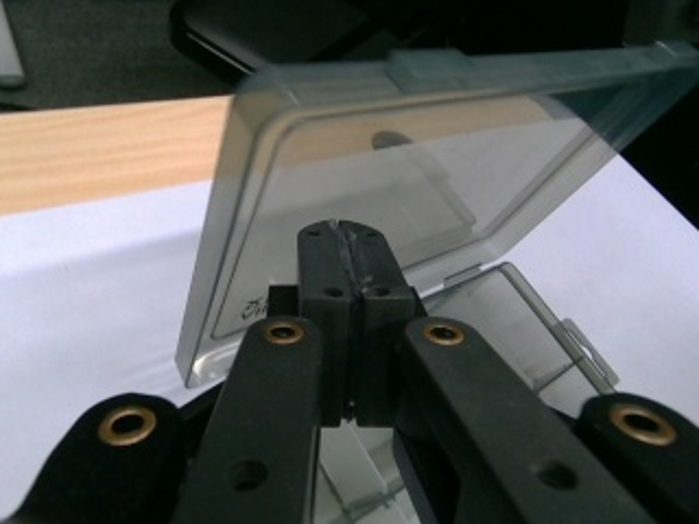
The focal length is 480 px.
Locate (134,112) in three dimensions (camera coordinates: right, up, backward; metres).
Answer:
(-0.154, 0.107, -0.325)

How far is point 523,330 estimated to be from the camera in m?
0.271

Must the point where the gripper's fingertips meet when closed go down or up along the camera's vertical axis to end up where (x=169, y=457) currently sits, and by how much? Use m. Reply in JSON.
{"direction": "down", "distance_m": 0.021}

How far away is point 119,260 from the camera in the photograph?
235mm

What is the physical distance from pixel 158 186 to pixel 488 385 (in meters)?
0.281

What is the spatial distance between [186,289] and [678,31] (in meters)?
0.232

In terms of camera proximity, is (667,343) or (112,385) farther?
(667,343)

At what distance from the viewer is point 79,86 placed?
3.747ft

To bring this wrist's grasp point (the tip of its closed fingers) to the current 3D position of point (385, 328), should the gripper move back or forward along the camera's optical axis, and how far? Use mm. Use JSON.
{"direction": "back", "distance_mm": 31}

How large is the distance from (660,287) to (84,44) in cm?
141.7

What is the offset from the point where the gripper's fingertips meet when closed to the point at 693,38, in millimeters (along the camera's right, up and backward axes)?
(122, 82, -67)

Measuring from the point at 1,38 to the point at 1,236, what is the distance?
123.1cm

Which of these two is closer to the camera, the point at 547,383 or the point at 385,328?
the point at 385,328

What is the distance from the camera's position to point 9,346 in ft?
0.631

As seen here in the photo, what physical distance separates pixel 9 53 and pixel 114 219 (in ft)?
3.858

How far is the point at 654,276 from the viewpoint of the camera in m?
0.414

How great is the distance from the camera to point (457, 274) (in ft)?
0.901

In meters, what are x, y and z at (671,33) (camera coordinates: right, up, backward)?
(0.115, 0.082, -0.180)

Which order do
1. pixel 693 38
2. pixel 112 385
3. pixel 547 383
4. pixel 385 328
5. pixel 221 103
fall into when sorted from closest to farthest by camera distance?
pixel 385 328 → pixel 693 38 → pixel 112 385 → pixel 547 383 → pixel 221 103

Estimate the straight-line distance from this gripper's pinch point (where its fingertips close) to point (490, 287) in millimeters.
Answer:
187

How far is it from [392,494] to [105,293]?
0.159 m

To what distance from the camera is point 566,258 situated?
0.380 metres

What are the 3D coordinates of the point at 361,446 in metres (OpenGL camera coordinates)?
(0.004, -0.073, -0.188)

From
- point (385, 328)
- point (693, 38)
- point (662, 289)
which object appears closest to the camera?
point (385, 328)

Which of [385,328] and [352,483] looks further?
[352,483]

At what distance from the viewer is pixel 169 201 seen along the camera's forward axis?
0.878 feet

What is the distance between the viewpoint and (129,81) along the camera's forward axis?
122.0 cm
